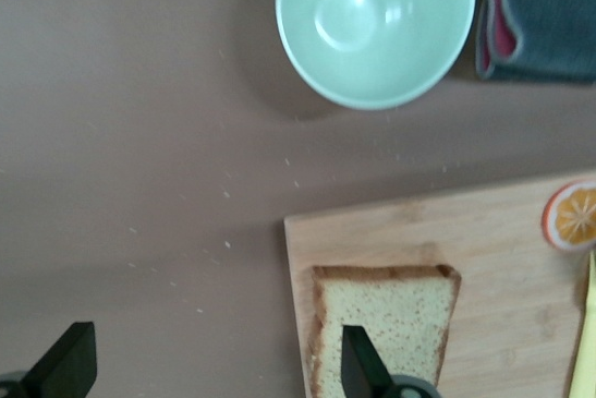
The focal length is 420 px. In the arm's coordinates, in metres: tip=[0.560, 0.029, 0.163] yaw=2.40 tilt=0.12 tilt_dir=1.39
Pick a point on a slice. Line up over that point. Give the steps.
Slice: at (570, 207)
Where the gripper would land: (220, 211)
Gap right in the image ~ 0.274 m
Gap up in the image ~ 0.001 m
Image right, in the arm's axes = (cos(yaw), sin(yaw)) = (cos(2.40), sin(2.40)) = (-0.737, 0.675)
Image up, in the arm's axes = (-sin(yaw), cos(yaw)) = (-0.675, -0.737)
Move = gap right * image right + gap up * image up = 0.274 * (-0.737, 0.675) + 0.001 * (-0.675, -0.737) = (-0.203, 0.184) m
New position = tip + move = (0.560, 0.029) + (-0.203, 0.184) = (0.357, 0.213) m
Length of the move = sqrt((-0.203)**2 + 0.184**2) = 0.274 m
Lined up already (within 0.02 m)? 0.274 >= 0.02, so no
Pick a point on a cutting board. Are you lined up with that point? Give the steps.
Cutting board: at (517, 315)
Where the gripper would land: (220, 211)
Gap right in the image ~ 0.249 m
Gap up in the image ~ -0.096 m
Image right, in the arm's axes = (cos(yaw), sin(yaw)) = (cos(2.40), sin(2.40)) = (-0.737, 0.675)
Image up, in the arm's axes = (-sin(yaw), cos(yaw)) = (-0.675, -0.737)
Move = gap right * image right + gap up * image up = 0.249 * (-0.737, 0.675) + (-0.096) * (-0.675, -0.737) = (-0.119, 0.239) m
New position = tip + move = (0.560, 0.029) + (-0.119, 0.239) = (0.441, 0.268) m
Length of the move = sqrt((-0.119)**2 + 0.239**2) = 0.267 m
Lined up (within 0.02 m)? 0.267 >= 0.02, so no
